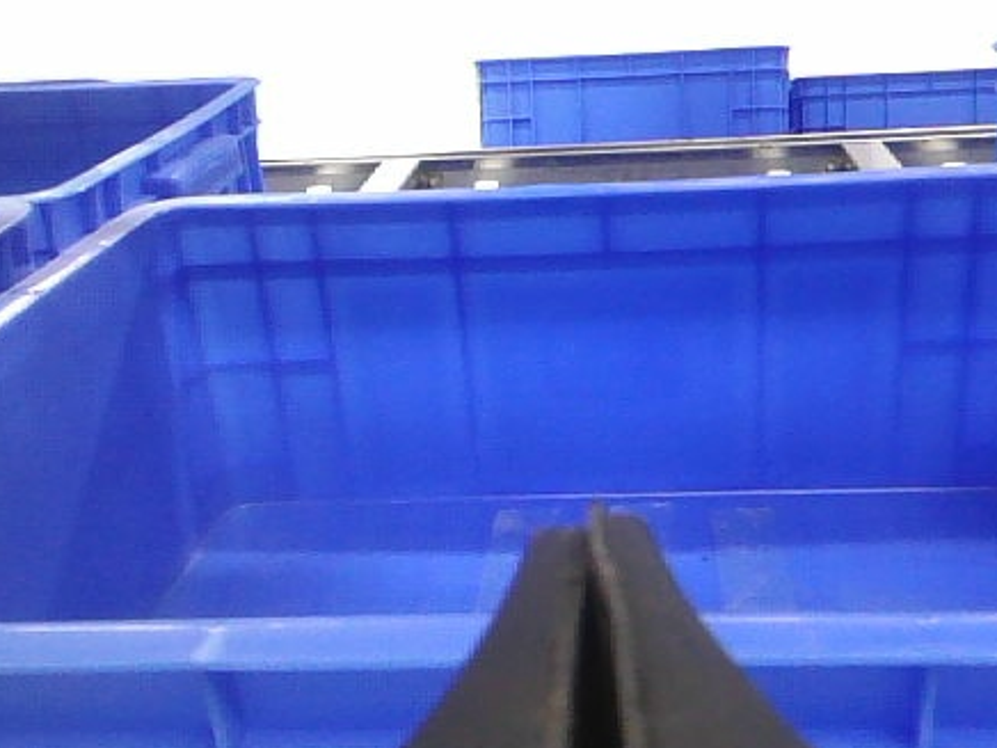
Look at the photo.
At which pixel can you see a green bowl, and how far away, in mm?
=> Not in frame.
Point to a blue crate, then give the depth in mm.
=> column 577, row 641, 90 mm
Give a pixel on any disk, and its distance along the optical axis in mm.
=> Not in frame.
